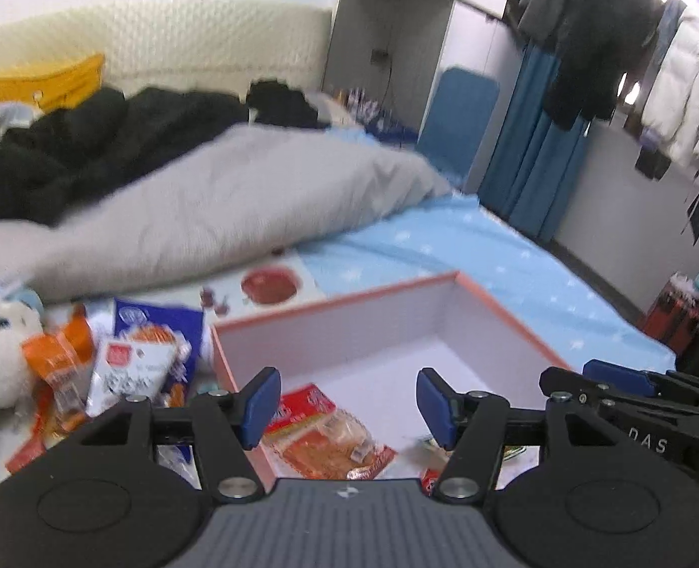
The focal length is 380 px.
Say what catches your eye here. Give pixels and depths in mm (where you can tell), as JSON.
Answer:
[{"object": "red-and-clear snack bag", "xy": [330, 438]}, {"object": "grey duvet", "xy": [210, 209], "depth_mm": 589}, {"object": "pink-rimmed box", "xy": [391, 292], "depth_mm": 454}]

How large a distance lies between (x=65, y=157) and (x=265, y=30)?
1.408 metres

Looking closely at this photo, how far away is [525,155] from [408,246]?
190.4 cm

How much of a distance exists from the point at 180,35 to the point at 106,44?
0.360 meters

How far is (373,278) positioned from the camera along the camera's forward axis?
2.123 ft

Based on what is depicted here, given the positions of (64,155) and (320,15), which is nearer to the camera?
(64,155)

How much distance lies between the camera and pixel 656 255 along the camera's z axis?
1.649 meters

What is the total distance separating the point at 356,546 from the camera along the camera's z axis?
0.046 meters

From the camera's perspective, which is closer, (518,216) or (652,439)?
(652,439)

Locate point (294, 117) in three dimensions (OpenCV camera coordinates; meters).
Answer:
(-0.204, -0.614, 1.282)

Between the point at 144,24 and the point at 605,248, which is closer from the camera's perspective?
the point at 144,24

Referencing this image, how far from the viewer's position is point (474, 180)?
7.916 feet

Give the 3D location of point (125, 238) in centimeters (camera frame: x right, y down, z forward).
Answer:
(-33.7, -6.9, 49.1)

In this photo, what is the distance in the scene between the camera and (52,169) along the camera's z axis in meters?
0.508

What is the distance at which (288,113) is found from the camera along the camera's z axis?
4.198ft

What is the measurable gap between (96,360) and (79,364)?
0.103 ft

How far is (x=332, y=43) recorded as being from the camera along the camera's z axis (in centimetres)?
174.6

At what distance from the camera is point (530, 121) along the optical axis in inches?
81.12
